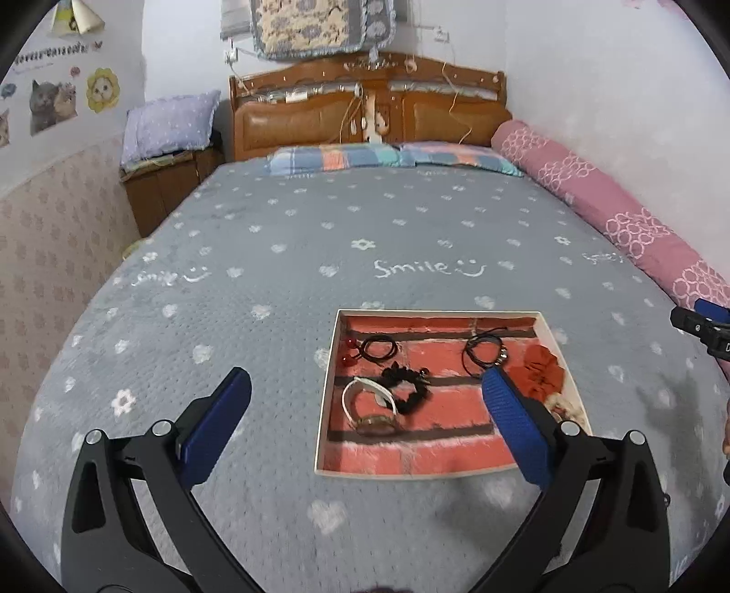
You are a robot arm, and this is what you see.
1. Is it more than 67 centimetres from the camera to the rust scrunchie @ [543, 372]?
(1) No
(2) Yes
1
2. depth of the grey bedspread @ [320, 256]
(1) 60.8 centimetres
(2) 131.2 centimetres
1
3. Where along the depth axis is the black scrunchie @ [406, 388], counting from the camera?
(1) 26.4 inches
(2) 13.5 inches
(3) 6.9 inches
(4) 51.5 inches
2
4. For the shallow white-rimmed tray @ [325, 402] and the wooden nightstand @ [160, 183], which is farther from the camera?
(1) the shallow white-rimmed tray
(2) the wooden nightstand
2
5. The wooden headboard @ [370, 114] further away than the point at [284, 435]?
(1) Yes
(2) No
1
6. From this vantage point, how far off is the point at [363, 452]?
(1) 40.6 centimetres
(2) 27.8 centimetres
2
